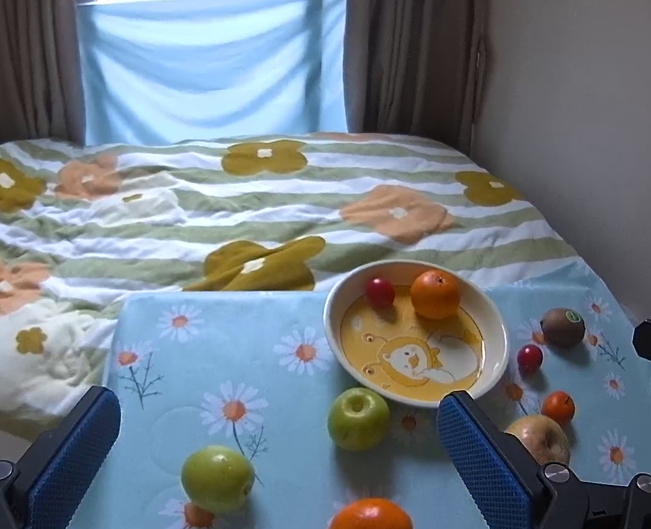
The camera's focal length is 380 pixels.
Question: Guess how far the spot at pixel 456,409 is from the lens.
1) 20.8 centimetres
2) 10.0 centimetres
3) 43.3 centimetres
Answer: 2

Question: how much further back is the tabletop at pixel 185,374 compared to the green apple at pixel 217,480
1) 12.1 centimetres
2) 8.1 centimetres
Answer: 1

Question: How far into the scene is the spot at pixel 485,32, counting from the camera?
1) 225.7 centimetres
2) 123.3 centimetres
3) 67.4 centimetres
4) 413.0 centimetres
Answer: 2

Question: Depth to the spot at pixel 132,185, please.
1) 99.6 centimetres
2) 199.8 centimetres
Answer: 1

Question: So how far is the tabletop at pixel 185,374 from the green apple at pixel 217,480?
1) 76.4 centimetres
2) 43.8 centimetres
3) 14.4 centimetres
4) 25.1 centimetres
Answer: 3

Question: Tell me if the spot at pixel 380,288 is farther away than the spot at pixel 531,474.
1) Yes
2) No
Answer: 1

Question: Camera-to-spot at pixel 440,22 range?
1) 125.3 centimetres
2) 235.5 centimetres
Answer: 1

